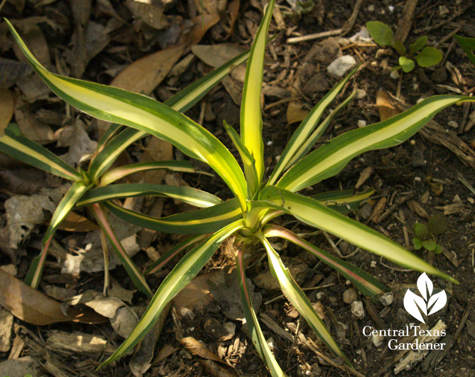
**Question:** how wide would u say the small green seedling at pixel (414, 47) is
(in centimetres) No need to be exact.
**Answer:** 4 cm

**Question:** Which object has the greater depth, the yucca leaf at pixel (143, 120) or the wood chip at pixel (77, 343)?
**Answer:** The wood chip

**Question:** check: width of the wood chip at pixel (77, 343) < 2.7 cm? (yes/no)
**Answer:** Yes

